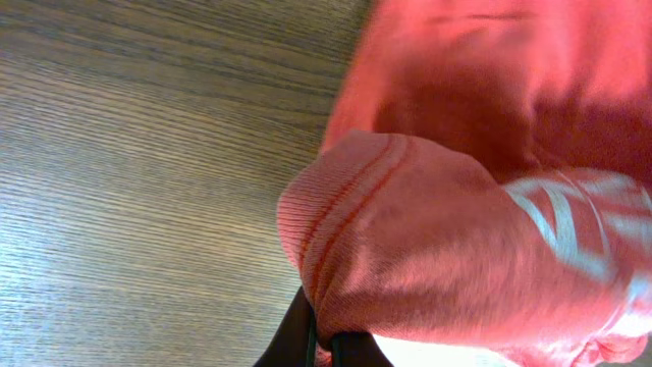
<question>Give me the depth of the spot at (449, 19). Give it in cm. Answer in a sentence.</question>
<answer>The spot at (449, 19) sits 16.6 centimetres from the camera.</answer>
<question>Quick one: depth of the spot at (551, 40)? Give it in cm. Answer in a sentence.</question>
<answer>The depth of the spot at (551, 40) is 17.3 centimetres.</answer>
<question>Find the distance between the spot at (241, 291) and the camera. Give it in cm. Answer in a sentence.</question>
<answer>The distance between the lens and the spot at (241, 291) is 17.8 centimetres.</answer>
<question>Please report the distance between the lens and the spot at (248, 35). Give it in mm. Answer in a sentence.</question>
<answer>The distance from the camera to the spot at (248, 35) is 150 millimetres.</answer>
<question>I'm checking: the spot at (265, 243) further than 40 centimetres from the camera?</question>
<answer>No</answer>
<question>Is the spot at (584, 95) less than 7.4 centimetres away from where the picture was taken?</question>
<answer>No</answer>
